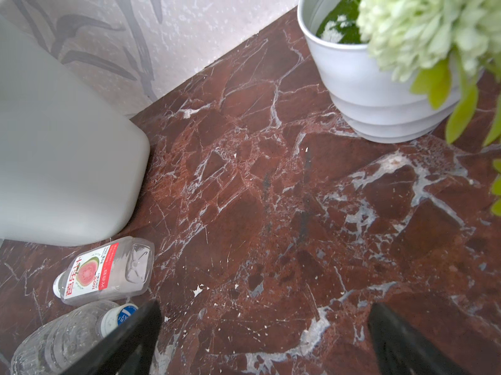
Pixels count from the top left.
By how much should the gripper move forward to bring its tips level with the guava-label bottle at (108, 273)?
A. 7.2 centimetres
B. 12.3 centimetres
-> B
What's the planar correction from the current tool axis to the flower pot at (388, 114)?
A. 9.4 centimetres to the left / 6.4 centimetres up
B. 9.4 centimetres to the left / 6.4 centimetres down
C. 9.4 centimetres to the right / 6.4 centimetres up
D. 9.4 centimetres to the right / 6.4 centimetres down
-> C
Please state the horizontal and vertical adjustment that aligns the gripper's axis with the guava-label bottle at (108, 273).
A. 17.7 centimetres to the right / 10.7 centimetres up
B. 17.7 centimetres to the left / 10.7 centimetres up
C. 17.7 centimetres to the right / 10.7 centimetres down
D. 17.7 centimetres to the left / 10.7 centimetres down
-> D
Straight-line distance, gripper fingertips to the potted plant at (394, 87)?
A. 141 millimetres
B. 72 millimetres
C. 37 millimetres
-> A
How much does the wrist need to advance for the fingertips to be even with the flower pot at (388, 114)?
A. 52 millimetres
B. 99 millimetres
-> B
